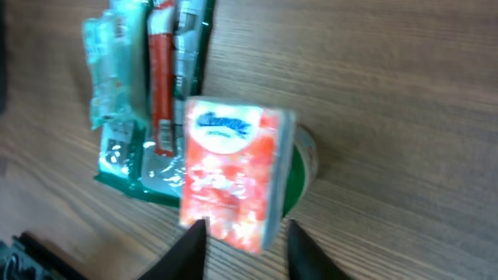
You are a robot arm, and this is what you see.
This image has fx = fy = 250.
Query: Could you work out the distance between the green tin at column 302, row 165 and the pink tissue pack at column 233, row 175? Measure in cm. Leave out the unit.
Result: 5.1
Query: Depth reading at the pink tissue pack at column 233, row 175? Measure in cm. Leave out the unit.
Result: 12.3
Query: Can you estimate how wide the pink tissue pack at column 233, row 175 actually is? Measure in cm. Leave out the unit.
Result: 5.3
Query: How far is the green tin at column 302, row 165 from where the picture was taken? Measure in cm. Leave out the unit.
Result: 15.4
